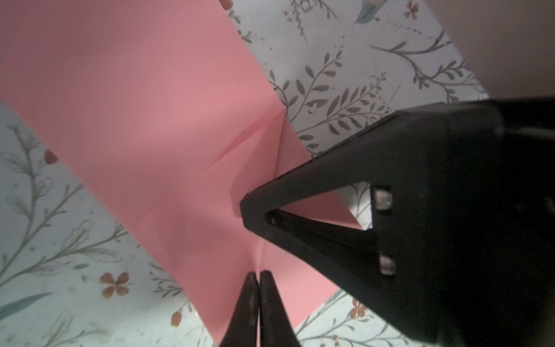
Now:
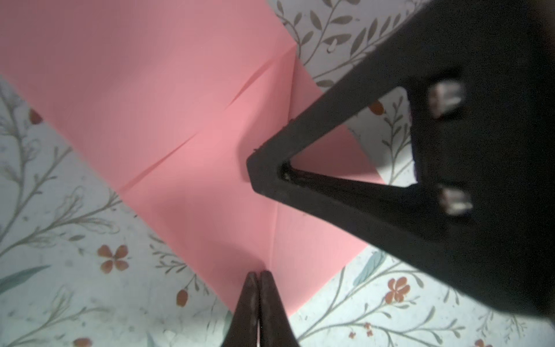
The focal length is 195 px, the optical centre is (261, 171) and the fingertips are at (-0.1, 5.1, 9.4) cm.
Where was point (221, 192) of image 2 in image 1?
[215, 226]
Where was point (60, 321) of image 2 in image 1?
[59, 344]
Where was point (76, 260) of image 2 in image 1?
[79, 286]
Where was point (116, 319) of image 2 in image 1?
[113, 340]
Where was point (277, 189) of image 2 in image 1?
[264, 230]
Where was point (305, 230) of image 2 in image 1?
[286, 264]
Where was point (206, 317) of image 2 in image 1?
[197, 335]
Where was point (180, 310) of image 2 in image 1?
[173, 330]
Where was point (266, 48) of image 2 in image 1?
[259, 109]
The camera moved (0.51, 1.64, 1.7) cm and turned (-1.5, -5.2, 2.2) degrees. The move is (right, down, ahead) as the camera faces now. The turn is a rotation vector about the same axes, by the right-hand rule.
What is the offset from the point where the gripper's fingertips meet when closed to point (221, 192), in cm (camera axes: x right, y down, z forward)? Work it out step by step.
In image 1: (215, 226)
Lens distortion: small, but non-square pixels can throw off triangulation
Depth by eye ≈ 9.1 cm
Right of the camera = (x − centre x) × depth / focal length = (221 − 261) × 9.1 / 195 = -1.9 cm
Down from the camera = (y − centre y) × depth / focal length = (192 − 171) × 9.1 / 195 = 1.0 cm
Offset = (right, down, depth) − fingertips = (-1.9, 1.0, 9.1) − (-0.1, 5.1, 9.4) = (-1.8, -4.1, -0.3) cm
Would closing now pinch that exact spot? no
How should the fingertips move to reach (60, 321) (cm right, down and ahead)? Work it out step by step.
In image 1: (59, 344)
Lens distortion: small
Corrected for the turn = (59, 344) rotated by (1.5, 5.2, -2.2) degrees = (102, 328)
Parallax in x = 102 − 60 = 42 px
Pixels from centre = 102 − 261 = -159 px
Depth = (focal length × move right − pixels from centre × move ahead) / parallax = (195 × 0.51 − (-159) × 1.7) / 42 = (99.45 − (-270.3)) / 42 = 369.75 / 42 = 8.8 cm
Right of the camera ≈ -9.1 cm
Down from the camera ≈ 6.4 cm
Offset = (right, down, depth) − fingertips = (-9.1, 6.4, 8.8) − (-0.1, 5.1, 9.4) = (-9.0, 1.3, -0.6) cm
Would closing now pinch that exact spot? no
